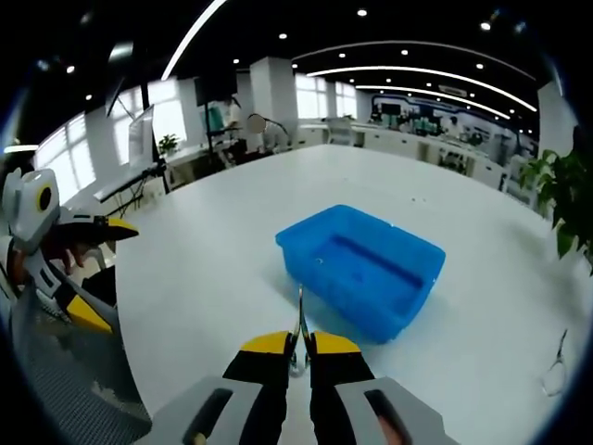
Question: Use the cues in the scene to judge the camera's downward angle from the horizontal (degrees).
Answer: 31 degrees.

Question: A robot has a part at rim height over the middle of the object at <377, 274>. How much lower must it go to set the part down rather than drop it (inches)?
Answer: 1.9 inches.

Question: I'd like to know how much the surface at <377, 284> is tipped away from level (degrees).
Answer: 1 degree.

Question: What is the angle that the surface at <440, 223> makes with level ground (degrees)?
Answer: 0 degrees.

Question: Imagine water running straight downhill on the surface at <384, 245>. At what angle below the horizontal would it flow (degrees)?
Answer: 81 degrees.

